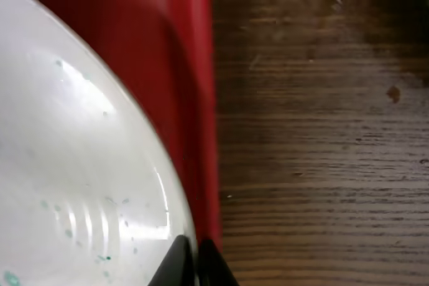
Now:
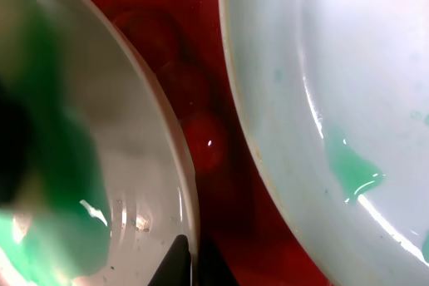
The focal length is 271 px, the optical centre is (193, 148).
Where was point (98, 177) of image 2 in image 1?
out of view
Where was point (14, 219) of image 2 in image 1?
out of view
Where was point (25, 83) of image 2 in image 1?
out of view
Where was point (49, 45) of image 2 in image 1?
out of view
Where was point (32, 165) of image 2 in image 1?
out of view
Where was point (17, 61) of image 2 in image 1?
out of view
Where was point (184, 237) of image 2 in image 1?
on the gripper
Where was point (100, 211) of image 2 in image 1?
out of view
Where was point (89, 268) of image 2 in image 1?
out of view
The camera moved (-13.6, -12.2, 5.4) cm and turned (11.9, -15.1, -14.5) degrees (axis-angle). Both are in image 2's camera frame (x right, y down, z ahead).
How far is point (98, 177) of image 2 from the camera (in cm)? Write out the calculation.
Match in image 1: out of view, so can't triangulate
Estimated depth ≈ 11.3 cm
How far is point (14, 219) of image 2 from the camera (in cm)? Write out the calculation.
Match in image 1: out of view, so can't triangulate
Estimated depth ≈ 13.7 cm
